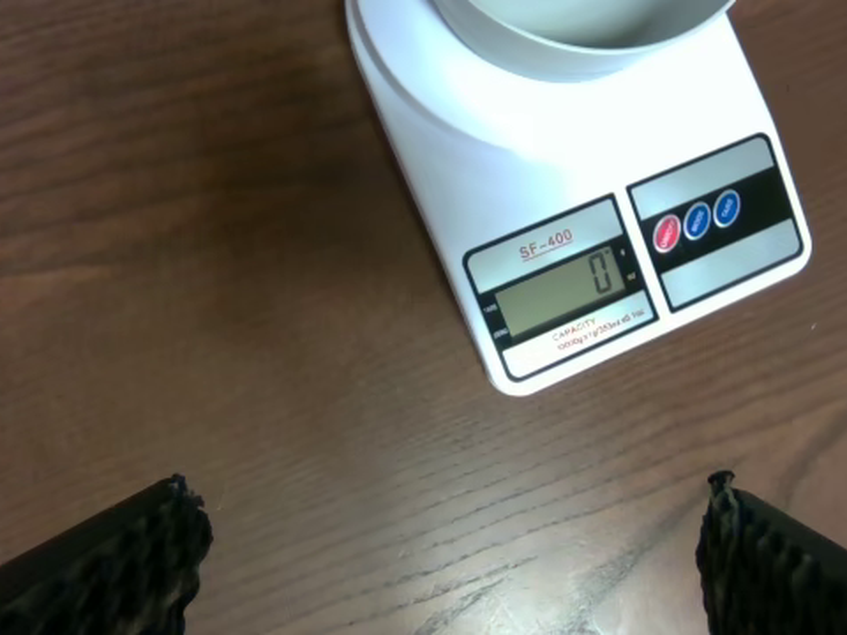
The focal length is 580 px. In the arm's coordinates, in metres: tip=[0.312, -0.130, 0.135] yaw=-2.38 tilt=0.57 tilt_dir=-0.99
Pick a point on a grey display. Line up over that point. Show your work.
Grey display: pixel (569, 295)
Going straight down, the gripper lands at: (414, 435)
Gap right in the picture ≈ 0.059 m
Gap up in the picture ≈ 0.057 m
Picture right, in the arm's axes = (cos(yaw), sin(yaw)) = (cos(-2.38), sin(-2.38)) = (-0.724, -0.690)
Picture up, in the arm's axes = (-sin(yaw), cos(yaw)) = (0.690, -0.724)
Move = gap right · picture right + gap up · picture up = 0.059 · (-0.724, -0.690) + 0.057 · (0.690, -0.724) = (-0.003, -0.082) m
New position = tip + move = (0.312, -0.130) + (-0.003, -0.082) = (0.309, -0.212) m
Length of the move = √((-0.003)² + (-0.082)²) = 0.082 m
Lined up to begin with (within 0.02 m)? 0.082 ≥ 0.02, so no
